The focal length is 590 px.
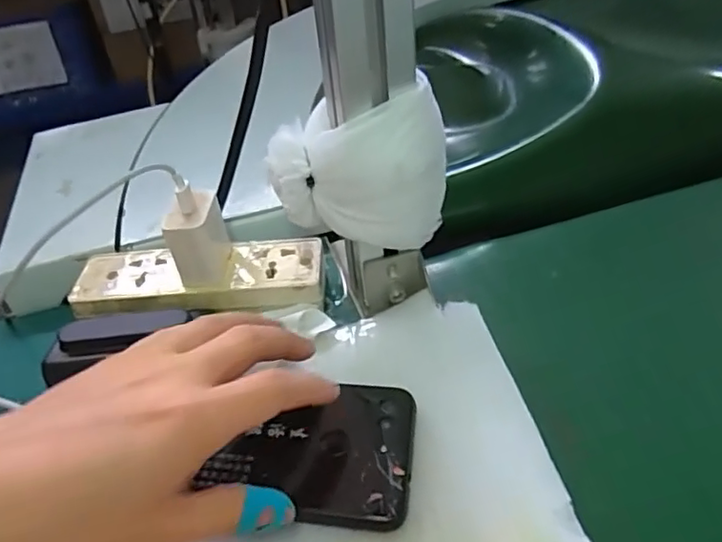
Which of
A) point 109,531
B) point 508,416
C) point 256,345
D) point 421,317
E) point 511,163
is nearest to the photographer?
point 109,531

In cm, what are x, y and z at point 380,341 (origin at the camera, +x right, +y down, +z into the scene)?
(1.1, 4.2, 35.3)

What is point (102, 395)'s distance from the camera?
231mm

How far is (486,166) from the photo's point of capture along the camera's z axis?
1.684 ft

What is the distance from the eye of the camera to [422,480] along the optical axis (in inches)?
11.36

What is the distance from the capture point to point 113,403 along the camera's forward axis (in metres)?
0.226

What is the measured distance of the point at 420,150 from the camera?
0.991 ft

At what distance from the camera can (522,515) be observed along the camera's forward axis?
272mm

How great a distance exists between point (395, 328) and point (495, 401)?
77mm

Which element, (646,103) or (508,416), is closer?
(508,416)

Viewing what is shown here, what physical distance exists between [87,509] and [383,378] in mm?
167

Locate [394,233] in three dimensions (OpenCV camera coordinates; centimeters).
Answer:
(1.9, -2.1, 32.9)

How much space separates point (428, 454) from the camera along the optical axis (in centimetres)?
29.6

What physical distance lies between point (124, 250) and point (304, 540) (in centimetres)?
25.2

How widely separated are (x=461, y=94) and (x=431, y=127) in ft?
1.196

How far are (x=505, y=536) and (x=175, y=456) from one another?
15.2cm

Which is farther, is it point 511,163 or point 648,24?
point 648,24

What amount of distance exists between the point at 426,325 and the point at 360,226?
0.074 m

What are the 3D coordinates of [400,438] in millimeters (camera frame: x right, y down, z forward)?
(19, 84, 296)

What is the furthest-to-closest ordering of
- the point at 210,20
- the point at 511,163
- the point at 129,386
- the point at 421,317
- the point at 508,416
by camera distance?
the point at 210,20, the point at 511,163, the point at 421,317, the point at 508,416, the point at 129,386

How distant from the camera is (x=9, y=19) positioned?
199.3 centimetres

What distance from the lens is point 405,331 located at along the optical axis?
352 millimetres

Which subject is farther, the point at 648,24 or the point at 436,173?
the point at 648,24
